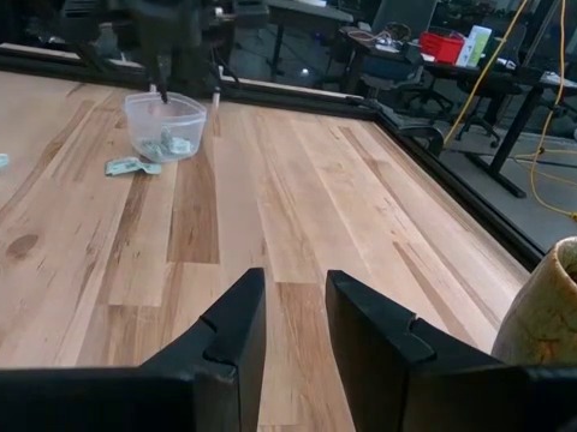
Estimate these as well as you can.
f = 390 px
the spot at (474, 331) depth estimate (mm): 321
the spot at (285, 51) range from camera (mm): 3803
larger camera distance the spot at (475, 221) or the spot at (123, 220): spot at (475, 221)
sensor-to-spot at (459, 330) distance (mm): 318
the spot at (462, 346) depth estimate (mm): 66
